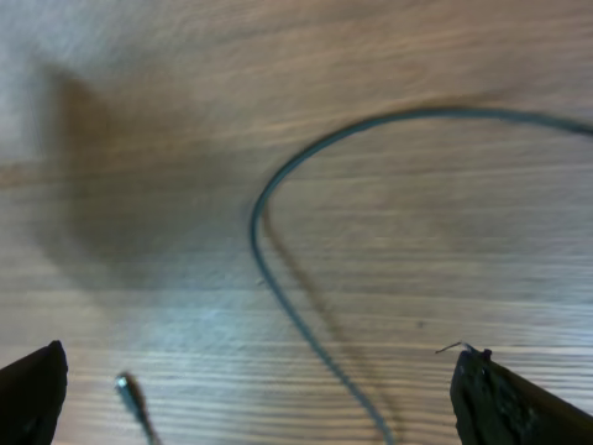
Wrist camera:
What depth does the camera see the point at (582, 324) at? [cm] It's 20.7 cm away.
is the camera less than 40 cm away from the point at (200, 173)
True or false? true
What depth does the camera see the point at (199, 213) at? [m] Maybe 0.226 m.
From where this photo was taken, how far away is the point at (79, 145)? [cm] Looks like 22.5 cm.
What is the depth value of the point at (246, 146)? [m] The point at (246, 146) sits about 0.208 m away.
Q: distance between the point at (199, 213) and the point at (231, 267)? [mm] It comes to 37 mm.
